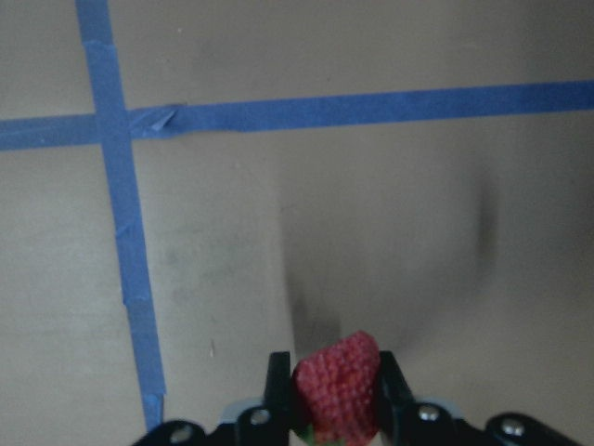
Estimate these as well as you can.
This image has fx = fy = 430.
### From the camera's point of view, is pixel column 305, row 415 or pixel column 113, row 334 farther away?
pixel column 113, row 334

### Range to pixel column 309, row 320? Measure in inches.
6.4 in

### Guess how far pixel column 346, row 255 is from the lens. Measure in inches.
6.2 in

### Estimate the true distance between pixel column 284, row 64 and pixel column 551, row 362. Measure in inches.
6.1 in

